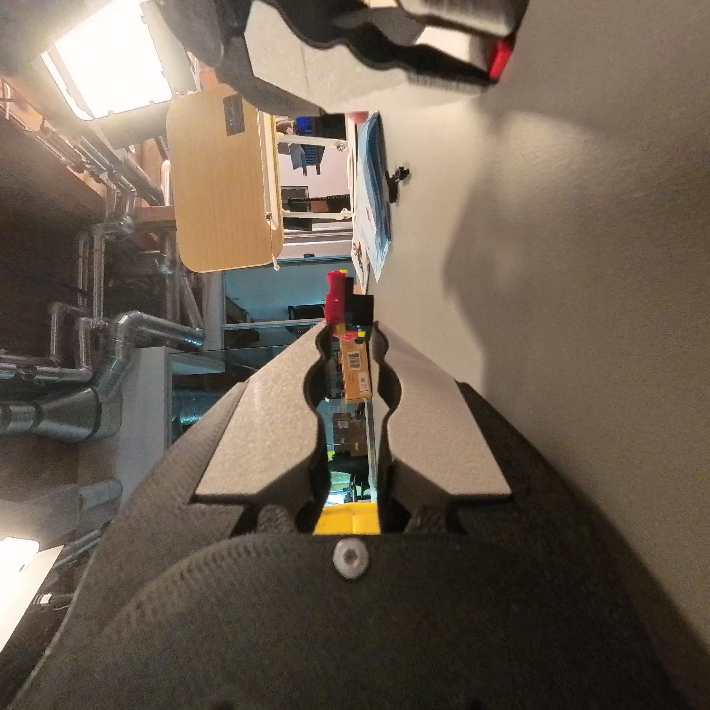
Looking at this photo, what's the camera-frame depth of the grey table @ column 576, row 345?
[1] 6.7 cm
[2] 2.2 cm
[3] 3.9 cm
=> [1] 6.7 cm
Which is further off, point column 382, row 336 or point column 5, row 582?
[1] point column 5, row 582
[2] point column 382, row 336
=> [1] point column 5, row 582
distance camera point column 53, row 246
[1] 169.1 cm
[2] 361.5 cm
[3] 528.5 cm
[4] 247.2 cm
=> [4] 247.2 cm
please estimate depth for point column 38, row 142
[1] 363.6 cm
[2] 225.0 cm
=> [2] 225.0 cm
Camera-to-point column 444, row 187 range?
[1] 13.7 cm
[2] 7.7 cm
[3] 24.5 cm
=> [1] 13.7 cm
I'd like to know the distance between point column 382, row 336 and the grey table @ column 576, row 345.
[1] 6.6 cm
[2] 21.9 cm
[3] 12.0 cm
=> [1] 6.6 cm
